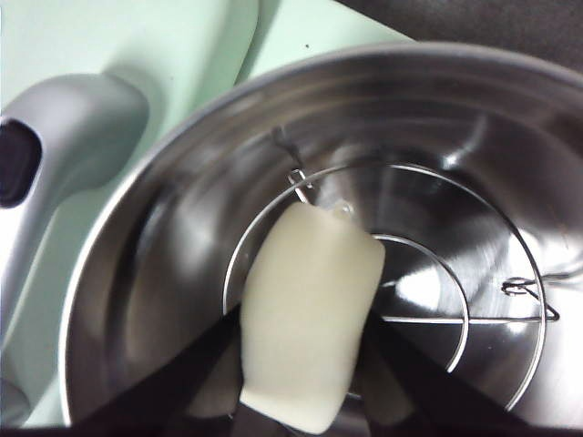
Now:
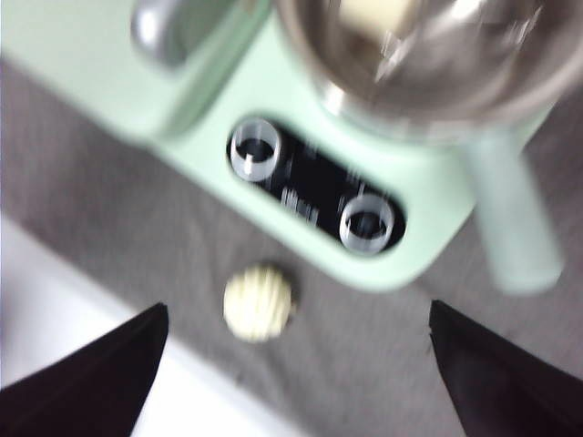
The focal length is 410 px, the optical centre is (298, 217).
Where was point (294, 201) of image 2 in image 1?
out of view
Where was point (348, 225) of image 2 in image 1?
out of view
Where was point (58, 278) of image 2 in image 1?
out of view
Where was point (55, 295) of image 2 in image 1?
out of view
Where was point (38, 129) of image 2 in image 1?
out of view
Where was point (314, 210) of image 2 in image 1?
out of view
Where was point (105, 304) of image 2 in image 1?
out of view
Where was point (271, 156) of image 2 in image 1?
out of view
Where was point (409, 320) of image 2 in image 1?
out of view
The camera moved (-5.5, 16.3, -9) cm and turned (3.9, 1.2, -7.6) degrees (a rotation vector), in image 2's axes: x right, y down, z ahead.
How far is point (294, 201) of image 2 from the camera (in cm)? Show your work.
In image 1: out of view, so can't triangulate
Depth by eye ≈ 28.1 cm
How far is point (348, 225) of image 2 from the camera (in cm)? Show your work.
In image 1: out of view, so can't triangulate
Depth by eye ≈ 26.5 cm
